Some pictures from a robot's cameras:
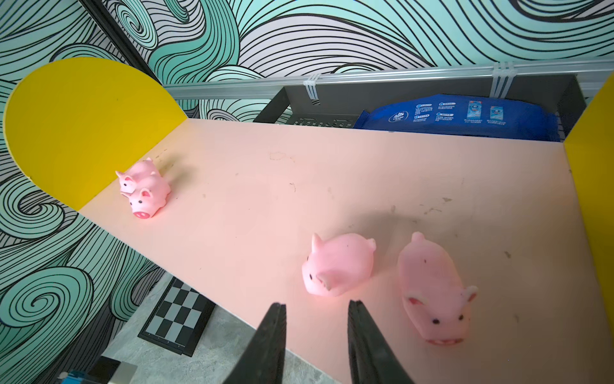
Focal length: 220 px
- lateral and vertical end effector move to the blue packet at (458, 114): Right by 177 mm and up by 47 mm.
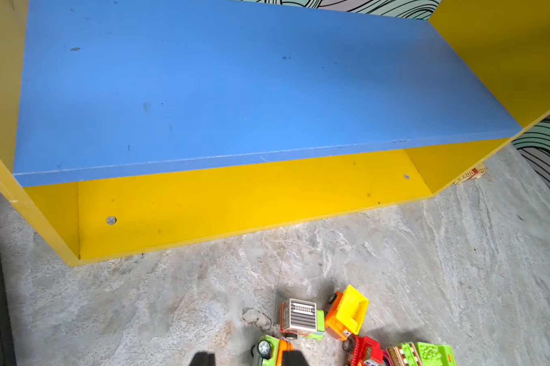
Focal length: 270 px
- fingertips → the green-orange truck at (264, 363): 174 mm.
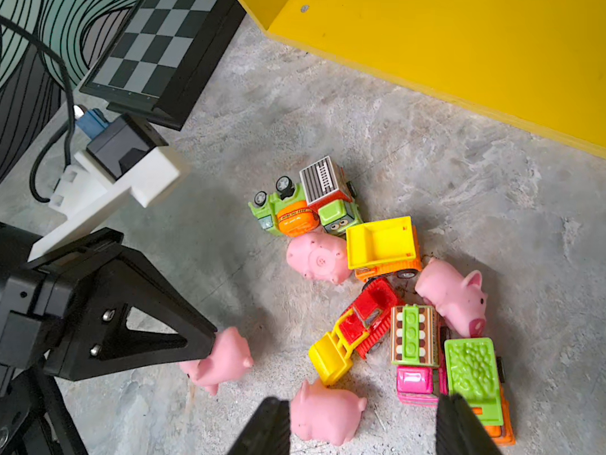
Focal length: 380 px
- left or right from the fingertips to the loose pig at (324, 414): Left.
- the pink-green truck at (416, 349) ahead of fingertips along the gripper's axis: 86 mm.
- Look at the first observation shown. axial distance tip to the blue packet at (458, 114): 213 mm.
